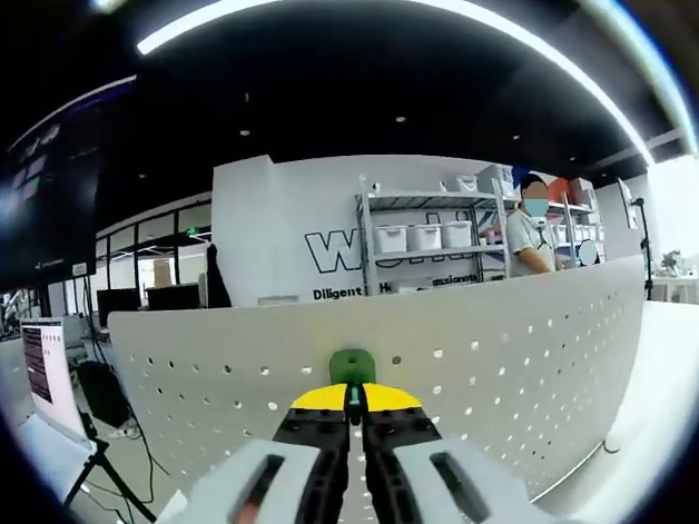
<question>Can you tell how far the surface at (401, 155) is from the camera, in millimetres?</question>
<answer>About 2753 millimetres.</answer>
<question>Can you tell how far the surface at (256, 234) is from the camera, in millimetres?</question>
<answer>About 2510 millimetres.</answer>
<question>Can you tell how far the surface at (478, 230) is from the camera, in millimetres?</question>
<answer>About 2732 millimetres.</answer>
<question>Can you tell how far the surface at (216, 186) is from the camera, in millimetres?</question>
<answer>About 2475 millimetres.</answer>
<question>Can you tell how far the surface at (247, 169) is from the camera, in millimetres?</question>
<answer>About 2547 millimetres.</answer>
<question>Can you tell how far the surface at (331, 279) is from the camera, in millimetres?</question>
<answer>About 2617 millimetres.</answer>
